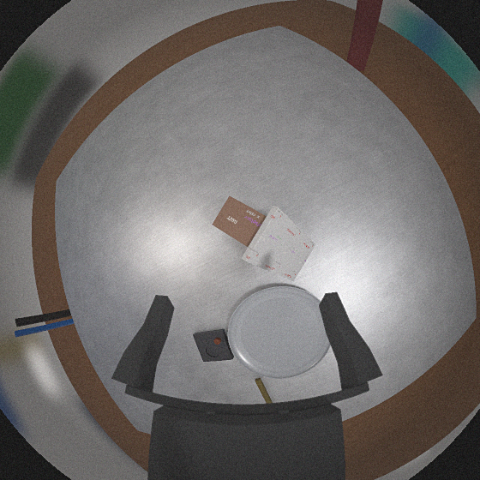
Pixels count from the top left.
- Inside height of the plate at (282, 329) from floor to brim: 0.011 metres
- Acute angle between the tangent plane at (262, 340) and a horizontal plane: 0 degrees
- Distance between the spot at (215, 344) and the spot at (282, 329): 0.126 metres
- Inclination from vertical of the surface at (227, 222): 90 degrees
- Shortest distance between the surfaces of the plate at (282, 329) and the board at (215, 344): 0.006 metres
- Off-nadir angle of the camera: 13 degrees
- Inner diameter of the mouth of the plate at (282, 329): 0.181 metres
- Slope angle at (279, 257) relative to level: 55 degrees
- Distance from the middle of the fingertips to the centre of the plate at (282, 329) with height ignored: 0.113 metres
